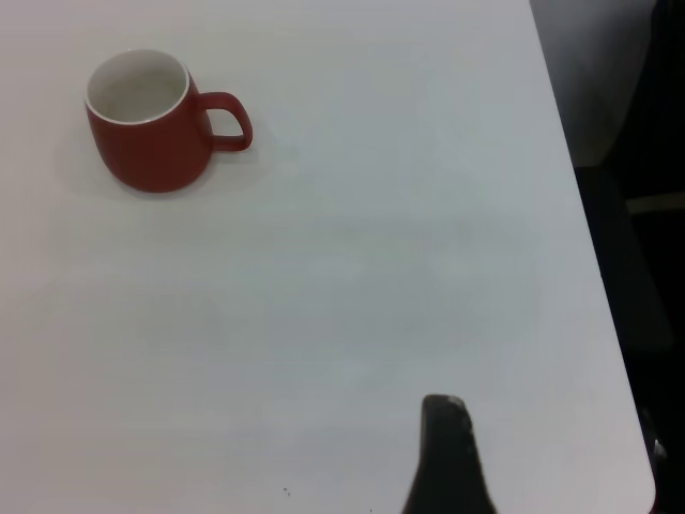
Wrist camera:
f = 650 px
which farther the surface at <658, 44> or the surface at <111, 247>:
The surface at <658, 44>.
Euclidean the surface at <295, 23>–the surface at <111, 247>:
0.303 meters.
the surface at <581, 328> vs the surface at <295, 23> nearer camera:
The surface at <581, 328>.
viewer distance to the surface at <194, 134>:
0.537 meters.
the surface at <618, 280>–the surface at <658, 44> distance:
0.329 meters.
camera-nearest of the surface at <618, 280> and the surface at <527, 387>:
The surface at <527, 387>.
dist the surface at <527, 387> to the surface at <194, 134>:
0.329 meters.
